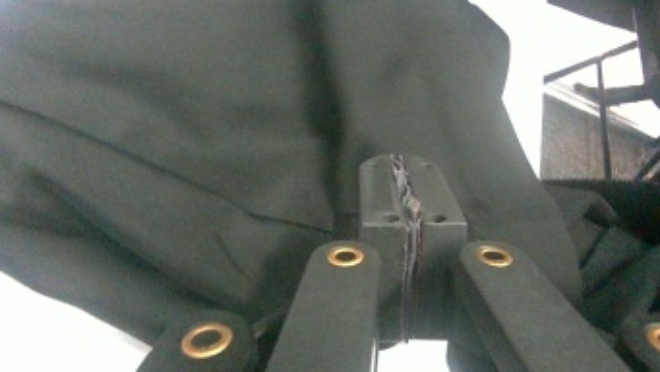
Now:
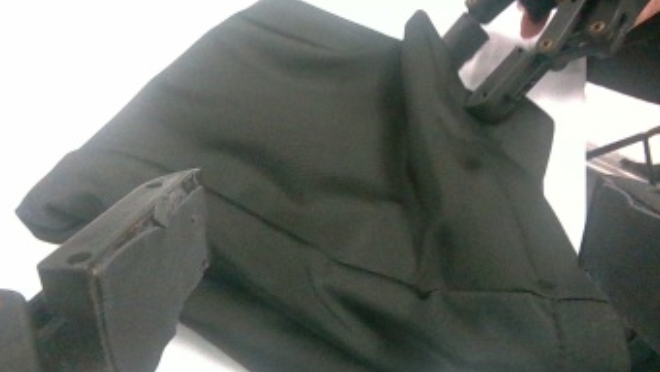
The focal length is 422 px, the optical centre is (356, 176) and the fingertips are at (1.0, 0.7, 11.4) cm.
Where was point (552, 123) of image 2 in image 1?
[506, 37]
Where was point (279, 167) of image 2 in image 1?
[178, 97]
